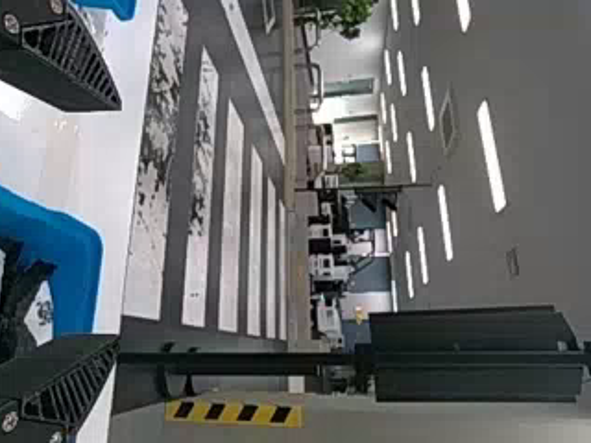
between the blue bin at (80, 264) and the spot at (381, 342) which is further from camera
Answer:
The spot at (381, 342)
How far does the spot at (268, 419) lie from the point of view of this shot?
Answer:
2.19m
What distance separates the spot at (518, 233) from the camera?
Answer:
4.09m
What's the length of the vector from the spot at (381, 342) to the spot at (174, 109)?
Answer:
2.01m
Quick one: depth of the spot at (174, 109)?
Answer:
2.67m
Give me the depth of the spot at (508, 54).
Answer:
4.08m
